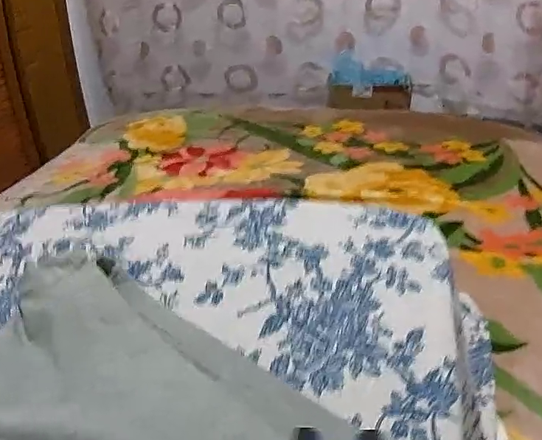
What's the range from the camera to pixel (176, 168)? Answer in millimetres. 1122 millimetres.
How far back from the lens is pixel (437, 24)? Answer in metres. 1.703 metres.
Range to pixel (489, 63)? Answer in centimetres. 169.6 centimetres.
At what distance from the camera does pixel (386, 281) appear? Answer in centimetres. 27.7 centimetres.
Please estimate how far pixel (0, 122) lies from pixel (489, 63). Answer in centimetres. 174.6 centimetres.
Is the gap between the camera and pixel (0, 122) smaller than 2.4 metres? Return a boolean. True
